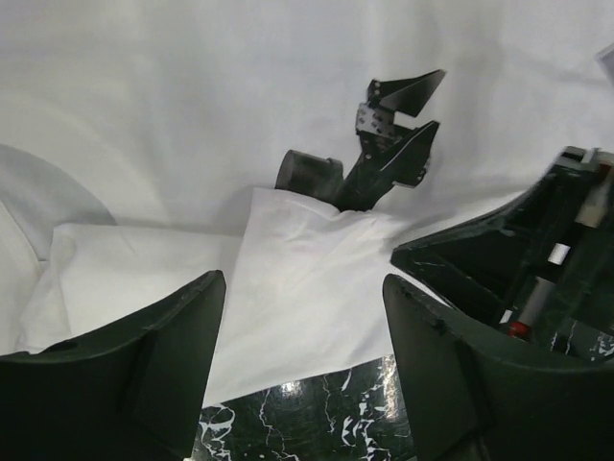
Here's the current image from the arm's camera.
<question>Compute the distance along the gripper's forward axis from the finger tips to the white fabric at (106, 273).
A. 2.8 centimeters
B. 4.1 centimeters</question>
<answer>A</answer>
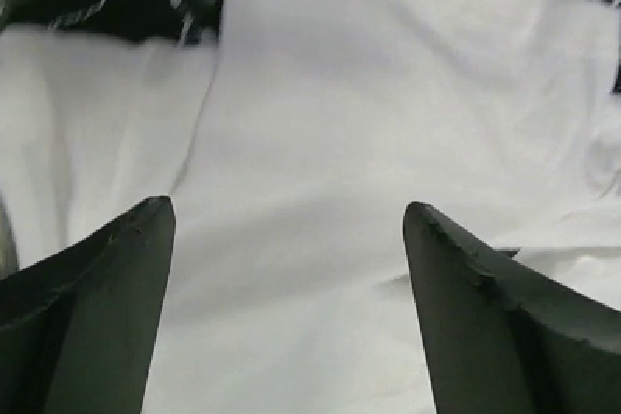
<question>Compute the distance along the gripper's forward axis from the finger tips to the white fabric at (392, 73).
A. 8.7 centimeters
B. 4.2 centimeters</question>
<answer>A</answer>
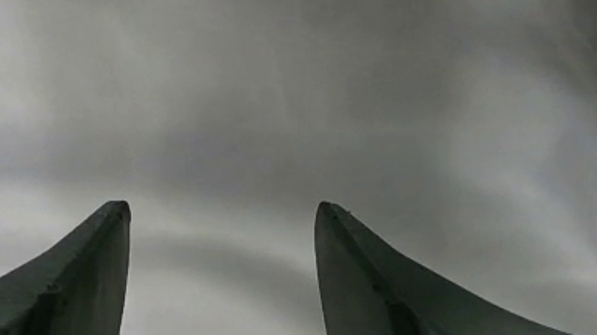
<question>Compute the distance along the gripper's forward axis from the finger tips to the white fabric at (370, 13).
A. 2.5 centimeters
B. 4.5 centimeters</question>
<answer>B</answer>
